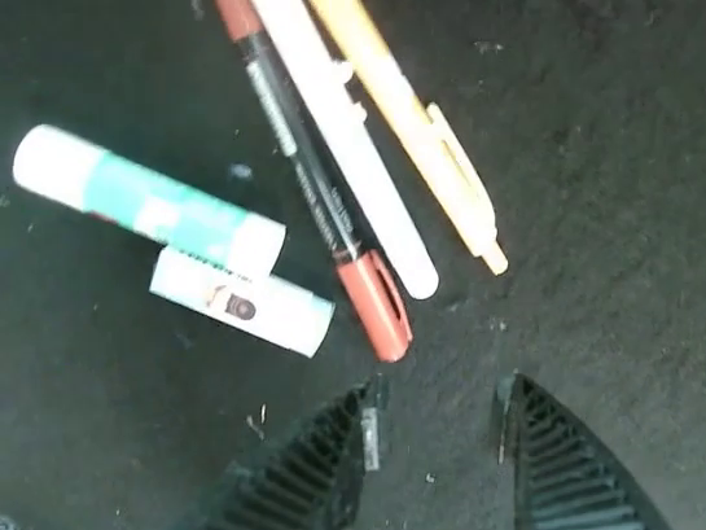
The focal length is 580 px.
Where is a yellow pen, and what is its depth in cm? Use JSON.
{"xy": [415, 144], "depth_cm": 19.1}
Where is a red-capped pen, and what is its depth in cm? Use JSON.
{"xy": [318, 195], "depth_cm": 19.6}
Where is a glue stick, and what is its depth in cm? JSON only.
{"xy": [144, 200], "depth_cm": 18.7}
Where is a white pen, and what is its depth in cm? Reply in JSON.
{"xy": [351, 156], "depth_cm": 19.0}
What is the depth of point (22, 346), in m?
0.226
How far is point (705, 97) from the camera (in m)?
0.198
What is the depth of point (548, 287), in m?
0.222
